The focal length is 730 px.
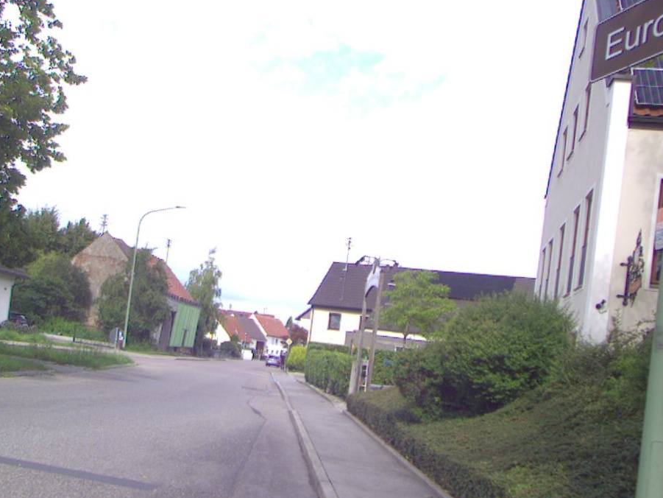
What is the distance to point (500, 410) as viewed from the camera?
8.44 meters

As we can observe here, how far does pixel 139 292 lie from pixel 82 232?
19.5 metres

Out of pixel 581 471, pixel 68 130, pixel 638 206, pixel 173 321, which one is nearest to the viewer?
pixel 581 471

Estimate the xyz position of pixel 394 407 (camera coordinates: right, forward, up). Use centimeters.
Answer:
(93, 1097, -233)

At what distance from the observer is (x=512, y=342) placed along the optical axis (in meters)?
8.24

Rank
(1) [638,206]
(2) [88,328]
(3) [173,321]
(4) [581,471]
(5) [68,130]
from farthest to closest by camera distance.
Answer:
(3) [173,321], (2) [88,328], (1) [638,206], (5) [68,130], (4) [581,471]

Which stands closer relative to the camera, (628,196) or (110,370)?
(628,196)

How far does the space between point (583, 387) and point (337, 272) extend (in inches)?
2018

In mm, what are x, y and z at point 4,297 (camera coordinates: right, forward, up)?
(-19351, 41146, -2745)

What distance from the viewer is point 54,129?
44.5 ft

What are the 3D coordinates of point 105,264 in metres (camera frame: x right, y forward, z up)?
(-18.13, 56.95, -1.19)

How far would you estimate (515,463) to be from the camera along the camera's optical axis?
6115 mm

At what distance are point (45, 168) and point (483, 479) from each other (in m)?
11.5

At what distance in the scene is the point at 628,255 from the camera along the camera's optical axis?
679 inches

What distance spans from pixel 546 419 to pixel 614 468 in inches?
71.7

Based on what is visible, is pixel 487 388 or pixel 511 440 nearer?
pixel 511 440

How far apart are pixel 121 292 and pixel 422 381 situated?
45896 mm

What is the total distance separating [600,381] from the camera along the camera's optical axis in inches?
280

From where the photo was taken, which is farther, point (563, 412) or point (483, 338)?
point (483, 338)

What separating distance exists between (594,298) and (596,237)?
1.45m

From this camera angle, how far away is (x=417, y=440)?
28.3 ft

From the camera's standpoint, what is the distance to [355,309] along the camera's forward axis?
2132 inches

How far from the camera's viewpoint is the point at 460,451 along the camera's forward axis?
23.7ft
